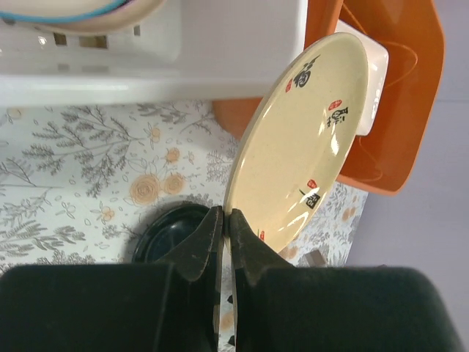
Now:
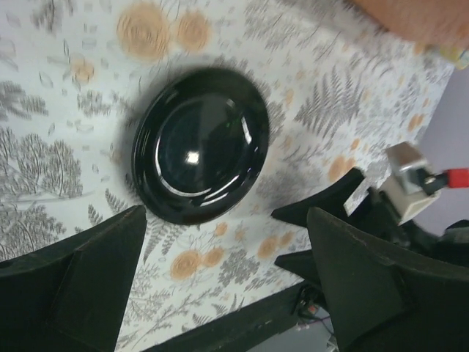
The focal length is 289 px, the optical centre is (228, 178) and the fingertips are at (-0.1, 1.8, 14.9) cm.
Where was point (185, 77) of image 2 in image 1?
[167, 213]
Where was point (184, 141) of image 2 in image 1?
[165, 247]
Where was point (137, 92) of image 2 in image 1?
[137, 222]
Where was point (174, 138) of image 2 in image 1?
[158, 247]
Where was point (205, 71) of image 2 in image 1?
[180, 207]
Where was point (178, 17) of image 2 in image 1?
[165, 178]
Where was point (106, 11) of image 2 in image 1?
[125, 182]
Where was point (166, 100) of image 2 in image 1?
[157, 225]
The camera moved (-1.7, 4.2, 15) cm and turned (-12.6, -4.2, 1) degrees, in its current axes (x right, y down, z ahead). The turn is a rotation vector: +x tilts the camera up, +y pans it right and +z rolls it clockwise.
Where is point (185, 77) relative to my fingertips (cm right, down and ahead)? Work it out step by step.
Same point in image 1: (167, 213)
Lens distortion: small
With the camera's turn undone = (167, 213) rotated by (12.6, 4.2, -1) degrees = (189, 150)
Shift in y = 150 - 77 = 73 px
Pixels from centre = 150 - 178 = -28 px
Depth = (focal length * move down - pixels from centre * move ahead) / shift = (289 * 4.2 - (-28) * 15) / 73 = (1213.8 - (-420)) / 73 = 1633.8 / 73 = 22.4 cm
Right of the camera = (x - centre x) * depth / focal length = (185 - 228) * 22.4 / 289 = -3.3 cm
Down from the camera = (y - centre y) * depth / focal length = (77 - 178) * 22.4 / 289 = -7.8 cm
From the fingertips = (right, down, depth) - fingertips = (-3.3, -7.8, 22.4) - (-0.1, 1.8, 14.9) = (-3.2, -9.6, 7.5) cm
Would closing now pinch that exact spot? no
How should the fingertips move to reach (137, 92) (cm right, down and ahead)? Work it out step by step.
Same point in image 1: (137, 222)
Lens distortion: small
With the camera's turn undone = (137, 222) rotated by (12.6, 4.2, -1) degrees = (161, 159)
Shift in y = 159 - 92 = 67 px
Pixels from centre = 159 - 178 = -19 px
Depth = (focal length * move down - pixels from centre * move ahead) / shift = (289 * 4.2 - (-19) * 15) / 67 = (1213.8 - (-285)) / 67 = 1498.8 / 67 = 22.4 cm
Right of the camera = (x - centre x) * depth / focal length = (137 - 228) * 22.4 / 289 = -7.1 cm
Down from the camera = (y - centre y) * depth / focal length = (92 - 178) * 22.4 / 289 = -6.7 cm
From the fingertips = (right, down, depth) - fingertips = (-7.1, -6.7, 22.4) - (-0.1, 1.8, 14.9) = (-7.0, -8.5, 7.5) cm
Would closing now pinch that exact spot? no
